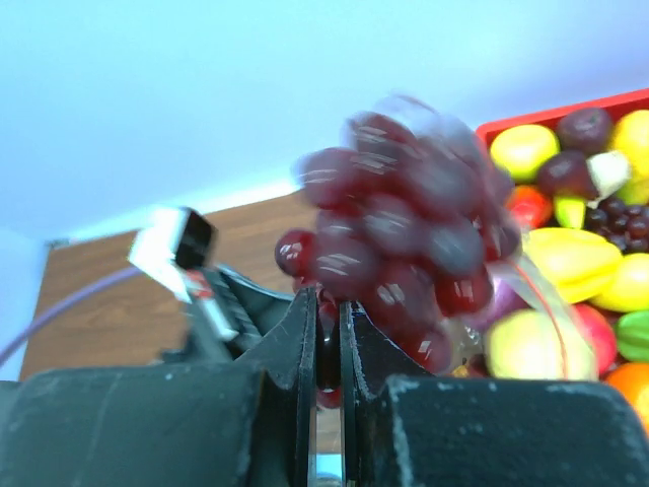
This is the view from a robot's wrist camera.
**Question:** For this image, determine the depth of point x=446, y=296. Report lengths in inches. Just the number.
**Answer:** 5.8

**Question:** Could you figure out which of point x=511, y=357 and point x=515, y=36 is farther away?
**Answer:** point x=515, y=36

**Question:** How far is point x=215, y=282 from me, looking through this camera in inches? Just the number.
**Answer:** 9.8

